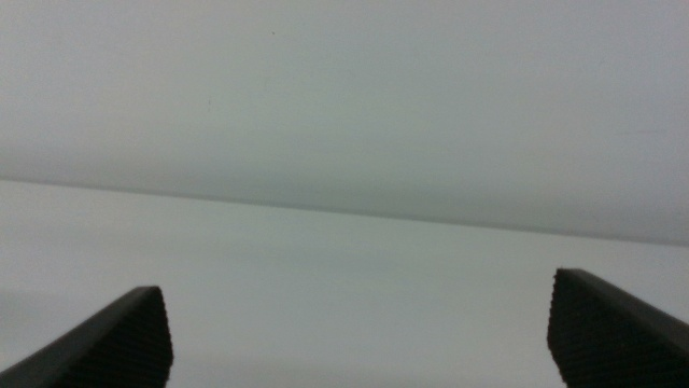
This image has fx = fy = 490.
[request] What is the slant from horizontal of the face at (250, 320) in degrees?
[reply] 0°
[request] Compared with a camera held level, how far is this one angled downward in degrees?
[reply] 25°
